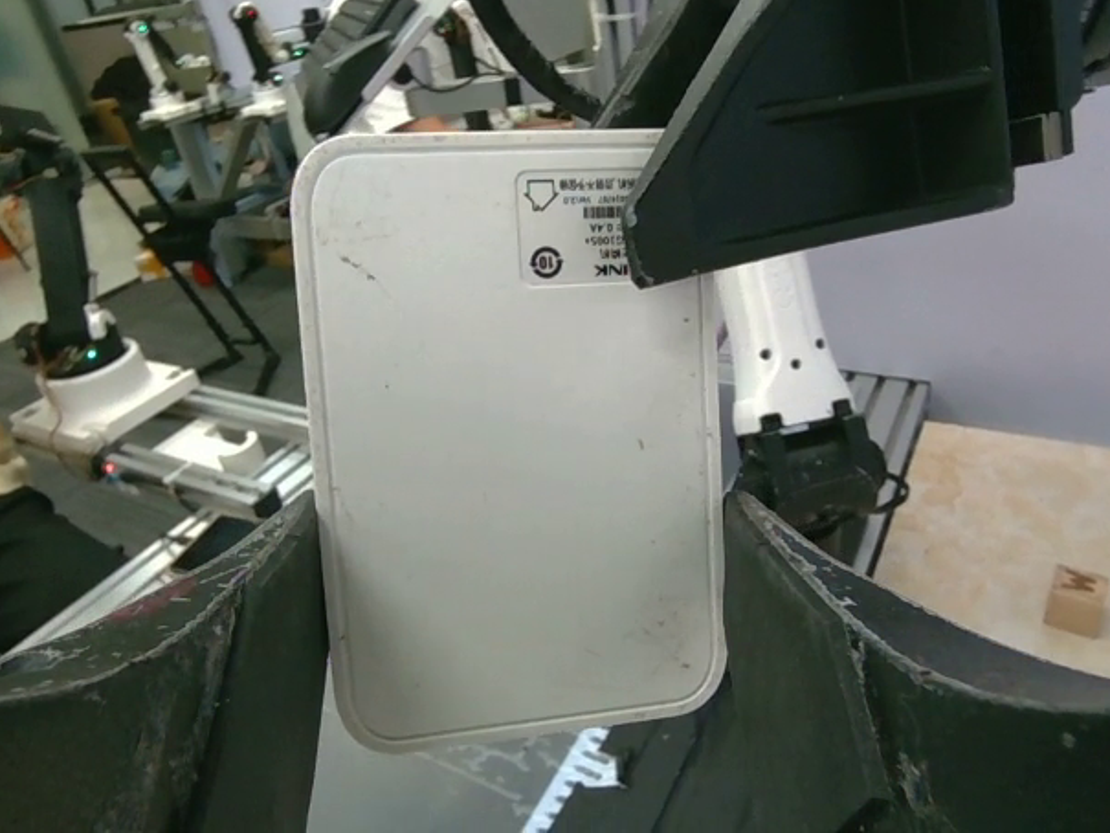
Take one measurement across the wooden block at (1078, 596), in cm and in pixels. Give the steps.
Real size ≈ 3.9 cm
Edges: (1070, 631), (1085, 572)
Apparent size = √((1085 − 1070)² + (631 − 572)²) = 61 px
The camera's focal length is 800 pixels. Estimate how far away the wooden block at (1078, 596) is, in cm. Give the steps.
Depth = focal length × real size ÷ apparent size = 800 × 3.9 ÷ 61 = 51.1 cm
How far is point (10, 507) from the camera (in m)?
0.888
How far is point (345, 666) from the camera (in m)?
0.129
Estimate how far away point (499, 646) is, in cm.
13.4
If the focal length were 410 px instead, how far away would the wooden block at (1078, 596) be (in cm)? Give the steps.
Depth = focal length × real size ÷ apparent size = 410 × 3.9 ÷ 61 = 26.2 cm
